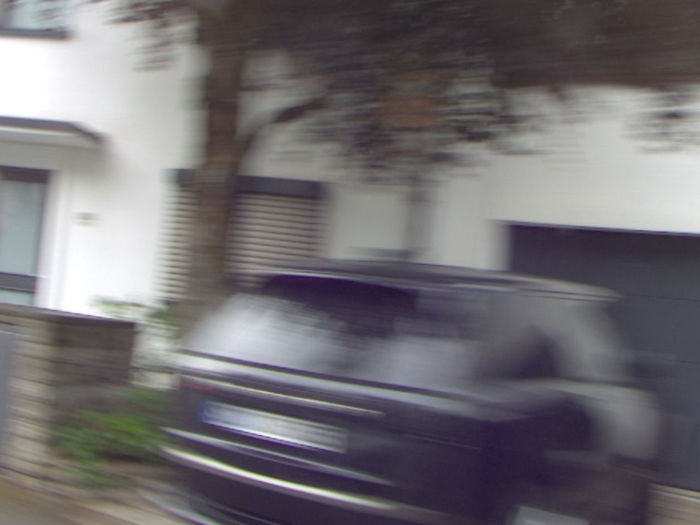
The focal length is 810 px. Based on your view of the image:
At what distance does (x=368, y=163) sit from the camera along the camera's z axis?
181 inches

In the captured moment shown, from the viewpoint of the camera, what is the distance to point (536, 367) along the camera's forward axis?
4.03m

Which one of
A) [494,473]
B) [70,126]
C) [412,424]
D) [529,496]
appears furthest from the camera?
[70,126]

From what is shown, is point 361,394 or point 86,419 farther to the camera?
point 86,419

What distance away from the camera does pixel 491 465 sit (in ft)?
11.5

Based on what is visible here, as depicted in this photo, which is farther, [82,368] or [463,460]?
[82,368]

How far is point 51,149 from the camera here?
10002mm

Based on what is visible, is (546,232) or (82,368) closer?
(82,368)

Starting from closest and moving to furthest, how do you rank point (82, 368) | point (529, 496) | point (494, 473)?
point (494, 473) → point (529, 496) → point (82, 368)

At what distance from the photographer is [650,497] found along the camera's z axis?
611cm

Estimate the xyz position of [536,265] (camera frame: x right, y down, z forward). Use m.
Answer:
(2.05, 0.04, 8.85)

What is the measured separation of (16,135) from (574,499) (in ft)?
25.3

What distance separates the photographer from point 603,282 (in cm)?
853

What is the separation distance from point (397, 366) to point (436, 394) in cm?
62

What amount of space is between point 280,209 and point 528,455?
19.6ft

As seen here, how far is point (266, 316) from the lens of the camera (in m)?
3.75

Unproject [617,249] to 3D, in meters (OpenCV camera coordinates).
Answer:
(2.84, -0.13, 8.54)

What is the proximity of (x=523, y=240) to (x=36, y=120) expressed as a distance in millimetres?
6048

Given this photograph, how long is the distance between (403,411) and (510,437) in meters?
0.65

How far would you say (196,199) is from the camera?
23.5 ft

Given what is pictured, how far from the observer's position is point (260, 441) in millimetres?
3459

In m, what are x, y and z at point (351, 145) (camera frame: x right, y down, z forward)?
(0.01, -0.63, 4.65)

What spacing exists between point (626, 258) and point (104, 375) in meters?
5.38
